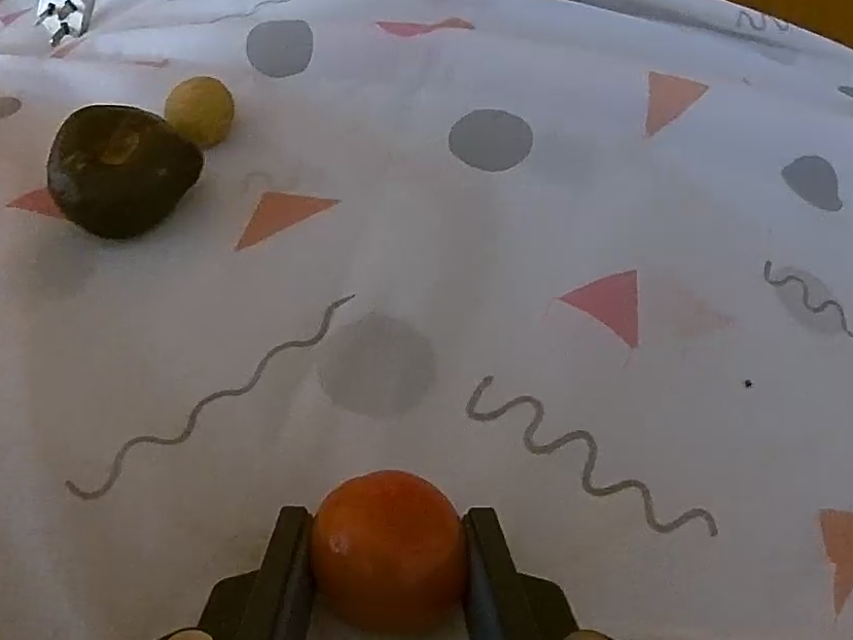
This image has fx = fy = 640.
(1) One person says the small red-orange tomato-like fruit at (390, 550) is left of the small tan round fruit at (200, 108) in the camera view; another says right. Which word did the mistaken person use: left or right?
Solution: left
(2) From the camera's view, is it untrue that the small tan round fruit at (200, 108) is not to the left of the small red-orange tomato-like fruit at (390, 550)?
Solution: yes
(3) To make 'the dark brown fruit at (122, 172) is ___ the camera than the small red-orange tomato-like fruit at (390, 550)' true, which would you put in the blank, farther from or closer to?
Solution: farther from
